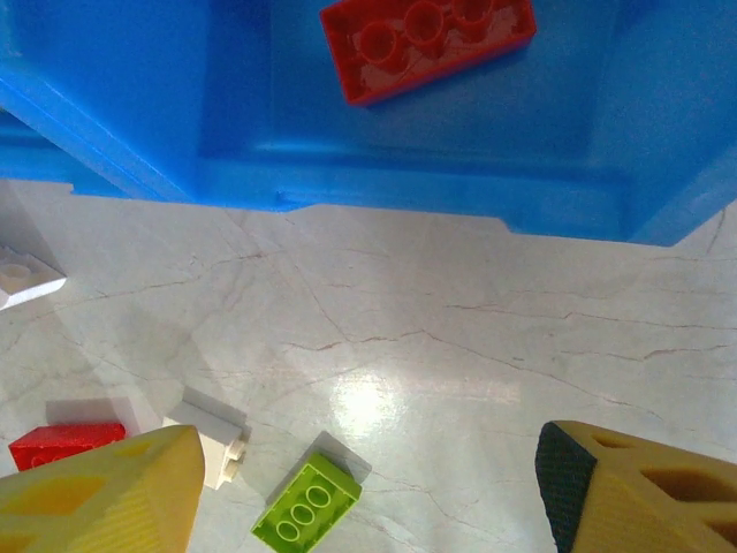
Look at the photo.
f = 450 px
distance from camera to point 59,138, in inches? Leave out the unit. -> 5
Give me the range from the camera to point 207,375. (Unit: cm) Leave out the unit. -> 24
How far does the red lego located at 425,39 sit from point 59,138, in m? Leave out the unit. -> 0.12
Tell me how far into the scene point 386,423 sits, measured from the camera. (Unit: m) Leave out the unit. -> 0.22
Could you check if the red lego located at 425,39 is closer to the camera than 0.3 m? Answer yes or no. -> yes
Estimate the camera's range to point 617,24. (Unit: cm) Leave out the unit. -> 15
